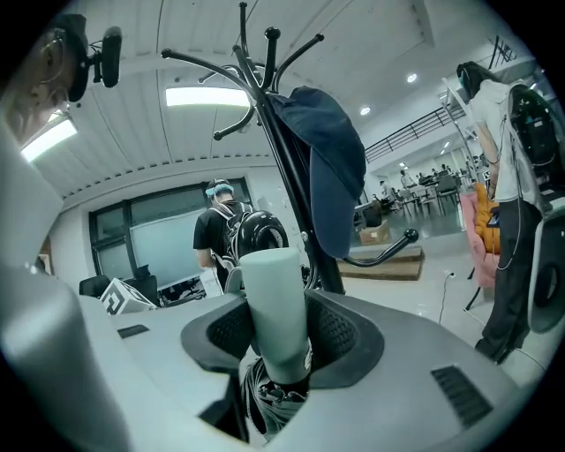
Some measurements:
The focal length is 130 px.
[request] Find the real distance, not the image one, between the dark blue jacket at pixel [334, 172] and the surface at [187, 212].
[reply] 3.05 meters
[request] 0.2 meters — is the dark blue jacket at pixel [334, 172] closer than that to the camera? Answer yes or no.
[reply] yes
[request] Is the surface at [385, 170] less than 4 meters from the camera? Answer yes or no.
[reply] no
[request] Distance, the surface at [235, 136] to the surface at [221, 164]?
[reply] 0.69 meters
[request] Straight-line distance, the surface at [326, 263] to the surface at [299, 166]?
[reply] 0.14 meters
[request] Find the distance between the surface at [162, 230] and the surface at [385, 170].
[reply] 9.13 meters
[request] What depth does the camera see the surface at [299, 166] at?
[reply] 0.17 meters
